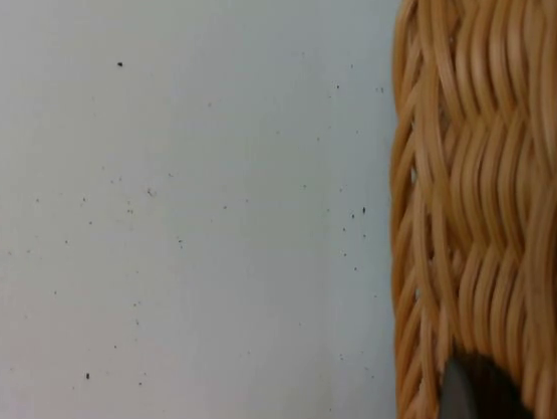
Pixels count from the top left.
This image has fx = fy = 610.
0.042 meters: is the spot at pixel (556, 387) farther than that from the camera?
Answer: yep
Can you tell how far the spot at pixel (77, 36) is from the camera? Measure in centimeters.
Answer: 20.5
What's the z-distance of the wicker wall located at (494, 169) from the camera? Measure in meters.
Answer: 0.115
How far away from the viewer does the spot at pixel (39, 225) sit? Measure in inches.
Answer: 7.8
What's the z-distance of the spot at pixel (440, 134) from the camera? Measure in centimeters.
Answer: 12.9
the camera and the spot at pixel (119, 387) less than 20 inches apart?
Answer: yep
